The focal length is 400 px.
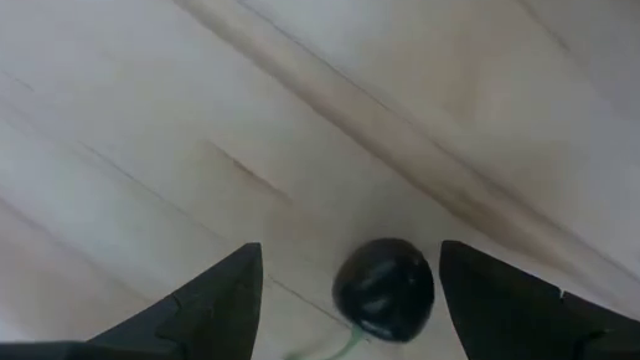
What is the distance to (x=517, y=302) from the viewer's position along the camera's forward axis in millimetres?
71

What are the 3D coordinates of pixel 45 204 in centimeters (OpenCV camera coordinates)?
(-7.6, 0.7, 10.9)

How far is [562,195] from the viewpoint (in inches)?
4.04

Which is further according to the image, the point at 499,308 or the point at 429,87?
the point at 429,87

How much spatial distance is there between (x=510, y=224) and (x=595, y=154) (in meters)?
0.03

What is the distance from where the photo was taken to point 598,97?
3.85 inches

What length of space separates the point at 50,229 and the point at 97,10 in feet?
0.20

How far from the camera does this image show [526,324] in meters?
0.07

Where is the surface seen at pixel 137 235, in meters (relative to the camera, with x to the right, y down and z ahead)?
(-0.051, 0.015, 0.110)

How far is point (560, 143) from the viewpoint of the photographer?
100 mm

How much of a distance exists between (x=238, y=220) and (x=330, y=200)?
2.5 cm

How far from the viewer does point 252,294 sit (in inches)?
3.57

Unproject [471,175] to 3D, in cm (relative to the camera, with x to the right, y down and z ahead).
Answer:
(3.9, -0.1, 10.3)

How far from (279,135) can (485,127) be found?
51mm

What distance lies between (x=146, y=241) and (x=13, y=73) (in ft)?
0.18

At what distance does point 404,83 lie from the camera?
9.9 cm

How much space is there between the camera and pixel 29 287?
114 millimetres

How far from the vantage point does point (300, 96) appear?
0.331 ft

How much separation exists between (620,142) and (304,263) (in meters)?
0.09
